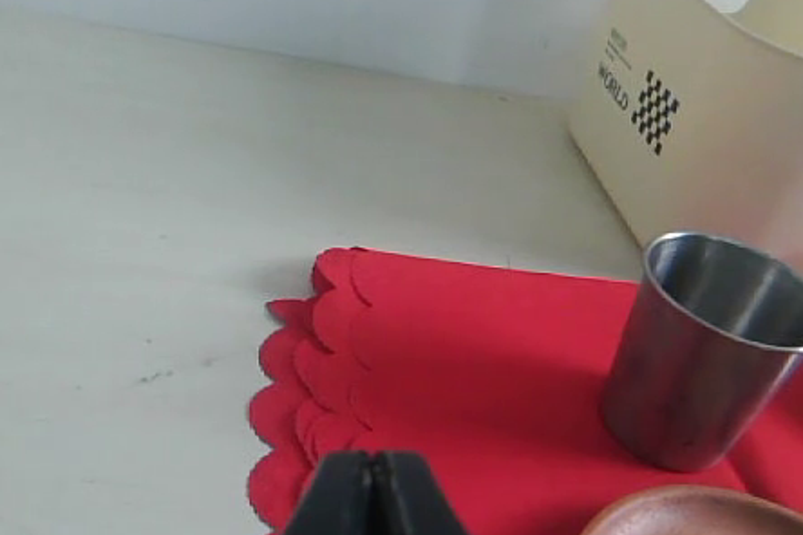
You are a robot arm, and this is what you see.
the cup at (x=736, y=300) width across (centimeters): 6.4
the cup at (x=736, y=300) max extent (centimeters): 9.8
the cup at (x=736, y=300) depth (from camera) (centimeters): 37.4
